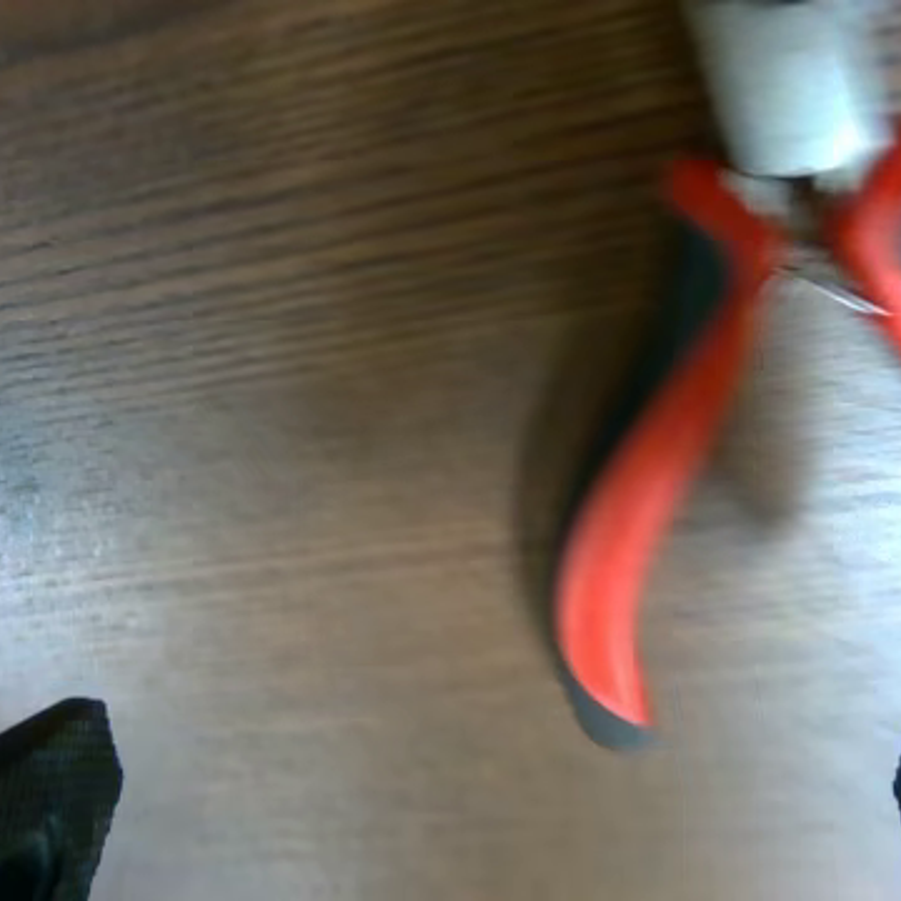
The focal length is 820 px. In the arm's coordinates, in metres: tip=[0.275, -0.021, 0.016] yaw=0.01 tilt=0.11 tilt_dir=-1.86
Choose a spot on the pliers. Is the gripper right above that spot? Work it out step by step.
Pliers: pixel (817, 141)
Spot straight below the gripper: (512, 589)
Offset right in the picture ≈ 0.029 m
Offset up in the picture ≈ 0.065 m
Picture right, in the arm's axes = (cos(yaw), sin(yaw)) = (cos(0.01), sin(0.01)) = (1.000, 0.010)
Picture up, in the arm's axes = (-sin(yaw), cos(yaw)) = (-0.010, 1.000)
Move = offset right · picture right + offset up · picture up = 0.029 · (1.000, 0.010) + 0.065 · (-0.010, 1.000) = (0.028, 0.065) m
Goal = tip + move = (0.275, -0.021) + (0.028, 0.065) = (0.303, 0.044) m
Distance to move = √(0.028² + 0.065²) = 0.071 m
Lined up (within 0.02 m)? 0.071 ≥ 0.02, so no
